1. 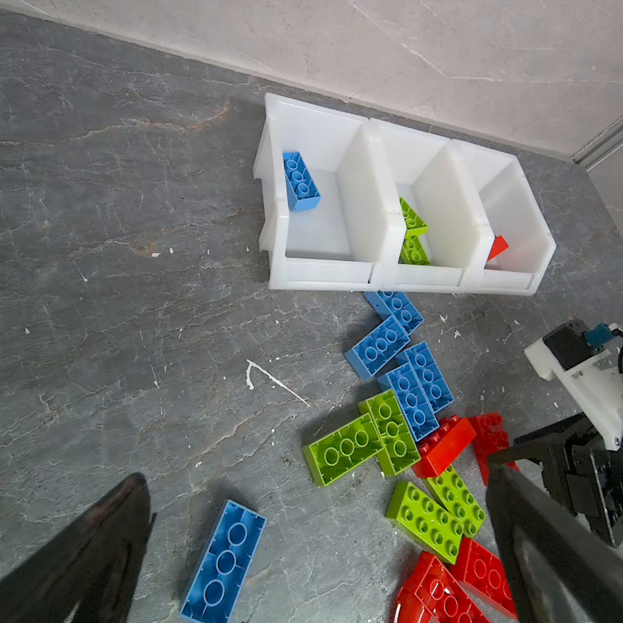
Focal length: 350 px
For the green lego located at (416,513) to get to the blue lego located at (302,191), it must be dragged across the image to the left.
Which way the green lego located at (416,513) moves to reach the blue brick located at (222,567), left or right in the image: left.
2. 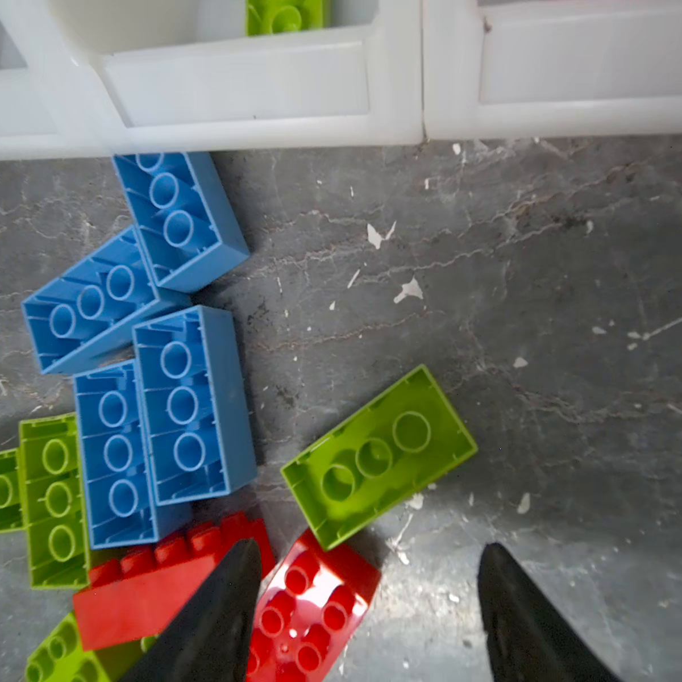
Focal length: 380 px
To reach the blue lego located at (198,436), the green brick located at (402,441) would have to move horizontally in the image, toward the left.
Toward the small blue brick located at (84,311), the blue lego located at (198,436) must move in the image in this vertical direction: up.
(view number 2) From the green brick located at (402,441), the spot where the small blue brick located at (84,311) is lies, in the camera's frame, 0.13 m left, 0.04 m up and 0.02 m forward.
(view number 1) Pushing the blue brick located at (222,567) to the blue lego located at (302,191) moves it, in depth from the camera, farther
